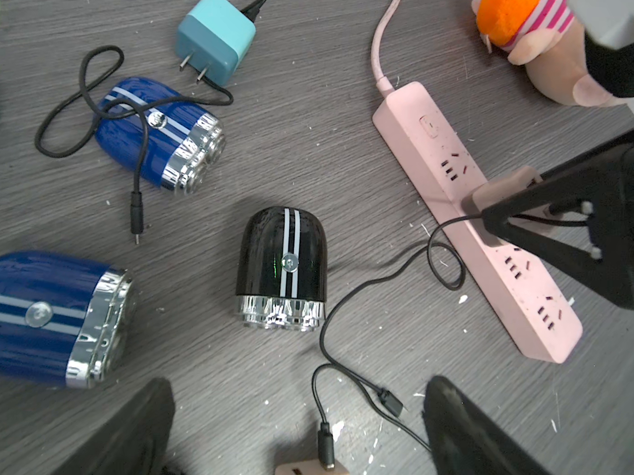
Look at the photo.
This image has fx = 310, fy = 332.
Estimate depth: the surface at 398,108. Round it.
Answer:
Close to 25 cm.
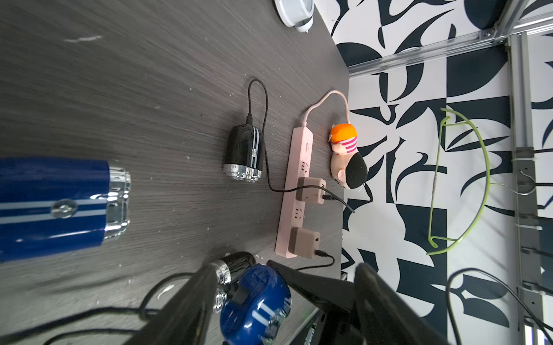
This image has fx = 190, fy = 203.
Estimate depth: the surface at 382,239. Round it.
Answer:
Close to 64 cm.
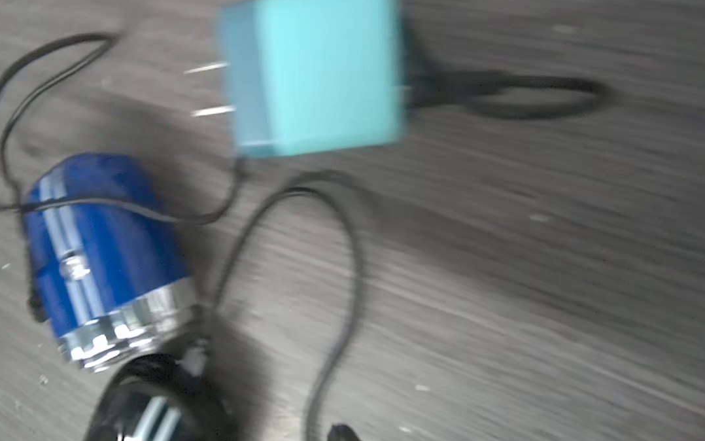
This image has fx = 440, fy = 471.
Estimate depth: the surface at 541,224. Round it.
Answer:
Close to 14 cm.
